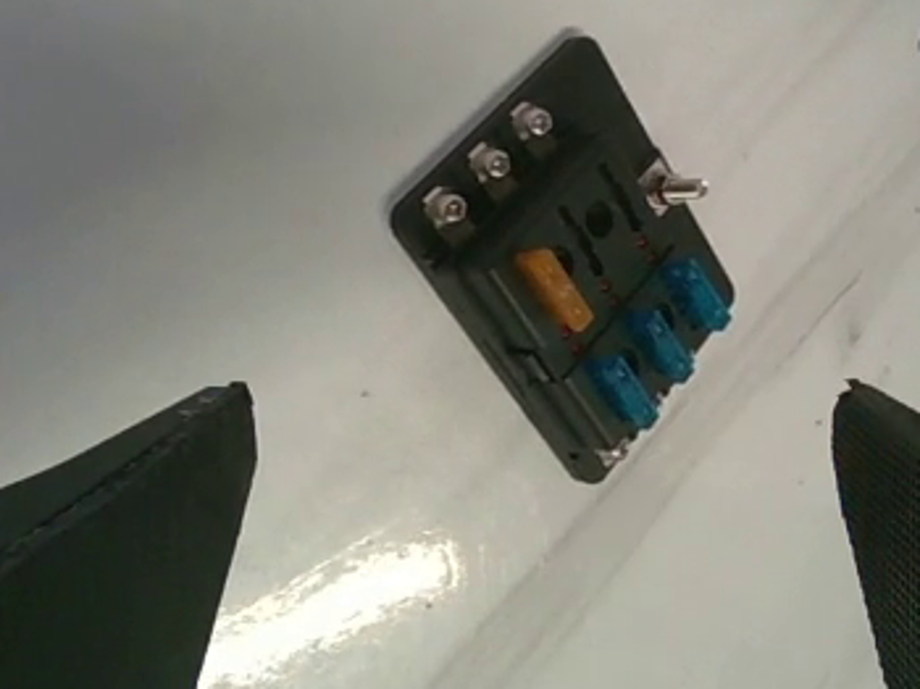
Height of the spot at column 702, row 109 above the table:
0 mm.
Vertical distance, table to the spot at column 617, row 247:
19 mm.
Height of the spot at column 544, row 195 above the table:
18 mm.
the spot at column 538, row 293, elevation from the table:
21 mm.
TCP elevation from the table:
69 mm.
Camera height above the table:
188 mm.
